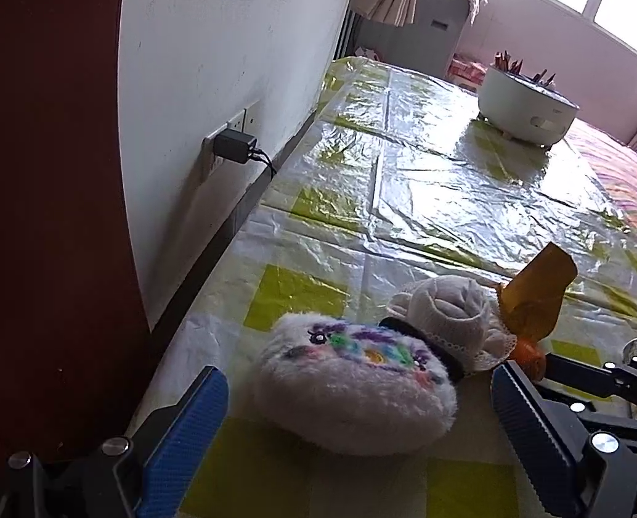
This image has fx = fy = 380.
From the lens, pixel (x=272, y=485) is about 14.9 cm away.
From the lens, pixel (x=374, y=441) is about 14.5 cm away.
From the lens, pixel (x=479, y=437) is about 18.3 cm away.
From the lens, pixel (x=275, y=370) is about 15.0 cm away.
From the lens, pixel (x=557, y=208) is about 44.8 cm away.
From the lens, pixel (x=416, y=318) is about 21.0 cm away.
